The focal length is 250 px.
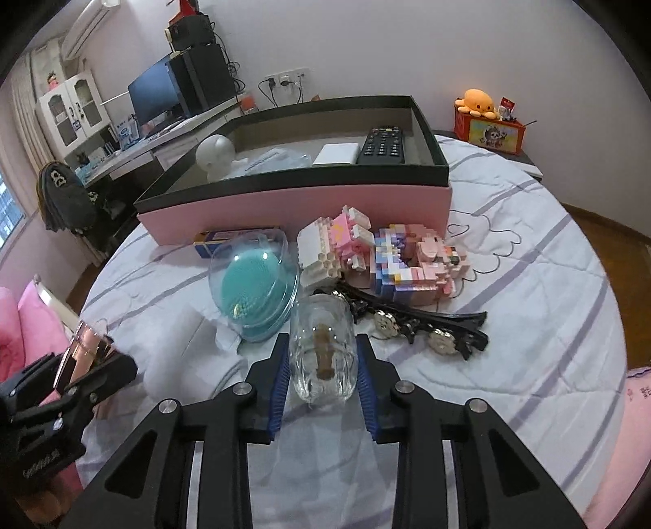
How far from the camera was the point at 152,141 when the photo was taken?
0.877 meters

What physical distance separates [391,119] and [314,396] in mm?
344

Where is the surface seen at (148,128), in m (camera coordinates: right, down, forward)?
(-1.322, -1.152, 1.321)

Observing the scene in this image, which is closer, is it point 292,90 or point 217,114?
point 217,114

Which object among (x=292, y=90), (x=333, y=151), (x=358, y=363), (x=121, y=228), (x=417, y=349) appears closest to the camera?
(x=358, y=363)

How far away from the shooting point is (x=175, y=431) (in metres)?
0.055

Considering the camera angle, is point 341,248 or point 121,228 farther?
point 121,228

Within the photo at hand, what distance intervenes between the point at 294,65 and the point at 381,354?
1.424m

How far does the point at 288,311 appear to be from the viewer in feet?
0.486

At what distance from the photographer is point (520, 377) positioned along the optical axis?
0.093 meters

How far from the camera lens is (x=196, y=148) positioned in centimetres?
27.2

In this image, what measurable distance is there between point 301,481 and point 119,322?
20.3 centimetres

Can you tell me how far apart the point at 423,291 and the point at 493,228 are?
9.7 cm

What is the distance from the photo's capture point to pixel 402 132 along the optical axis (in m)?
0.278

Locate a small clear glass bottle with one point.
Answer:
(323,354)

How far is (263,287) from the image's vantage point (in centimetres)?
14.1

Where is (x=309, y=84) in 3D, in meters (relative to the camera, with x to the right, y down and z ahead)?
(-0.062, -1.020, 1.028)

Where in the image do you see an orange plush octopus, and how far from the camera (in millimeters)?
[480, 101], 703 millimeters

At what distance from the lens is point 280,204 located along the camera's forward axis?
0.546ft
